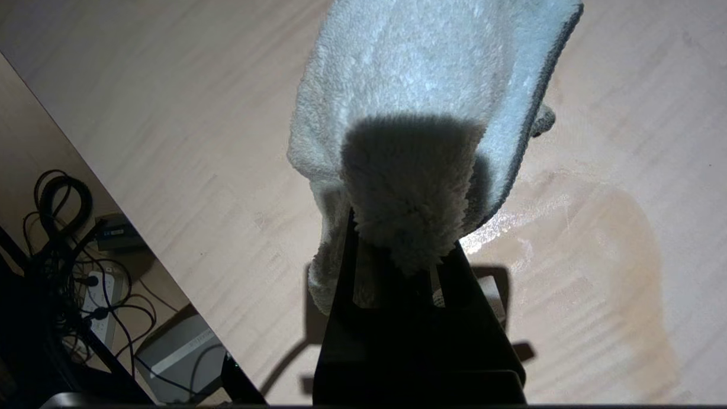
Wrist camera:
1. Find the distance between the spot at [68, 118] and the spot at [100, 258]. In cm, please.
109.7
2. How far into the scene is the tabletop near [608, 170], counting from the camera? In cm, please.
20.8
3. Could you work out the distance between the tabletop near [608, 170] and the spot at [61, 213]? In cm, please.
145.1
